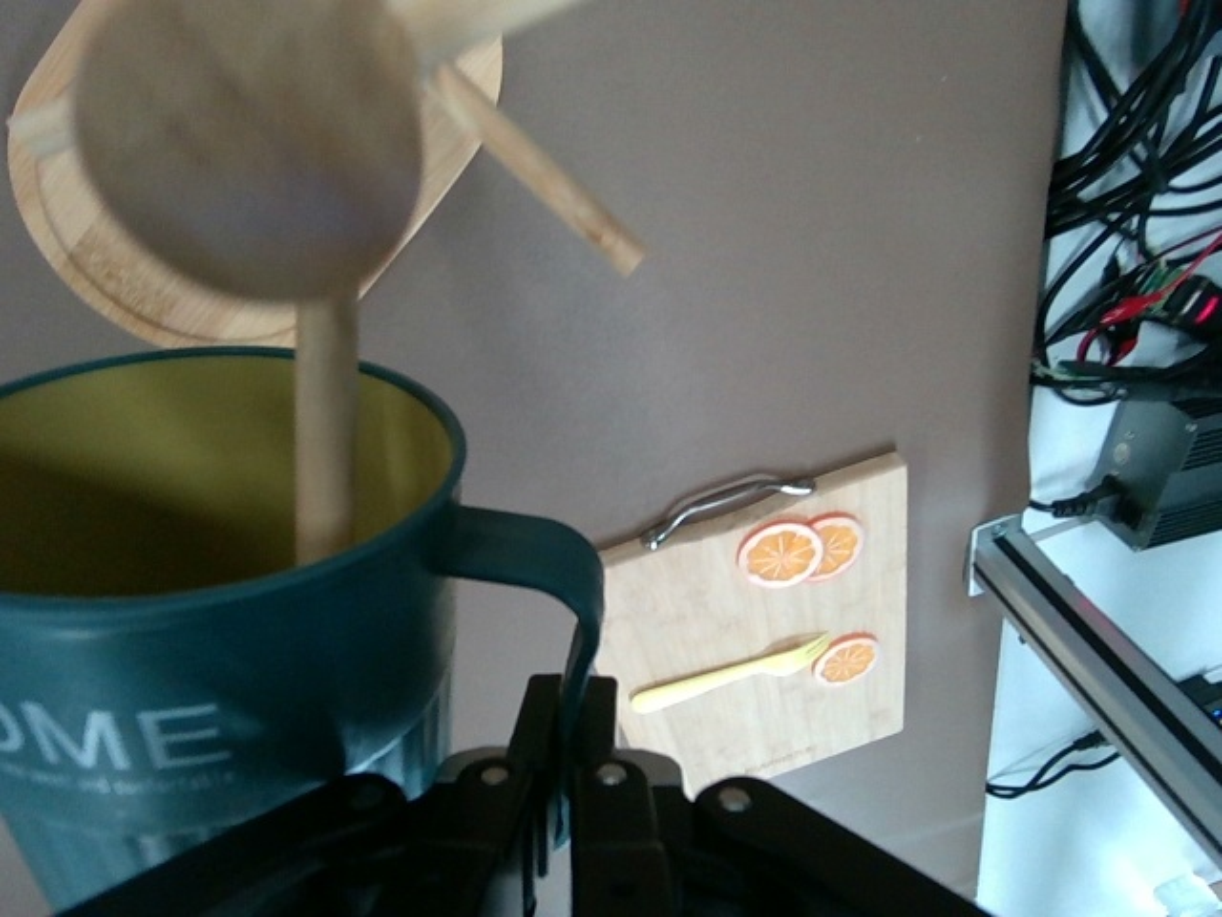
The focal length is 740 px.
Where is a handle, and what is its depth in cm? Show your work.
Position in the image: (663, 696)
Edge pixels: (631, 706), (758, 664)
Span in the image = sqrt((758 - 631)^2 + (706 - 664)^2) = 134 px
True span: about 10.1 cm
Distance = focal length * true span / span in the image = 740 * 10.1 / 134 = 55.8 cm
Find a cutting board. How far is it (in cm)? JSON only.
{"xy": [684, 612], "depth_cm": 51.5}
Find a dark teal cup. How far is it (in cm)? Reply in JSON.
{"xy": [193, 679], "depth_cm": 9.1}
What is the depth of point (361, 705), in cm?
11.0
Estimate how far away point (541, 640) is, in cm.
52.4
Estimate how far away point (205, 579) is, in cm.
16.7
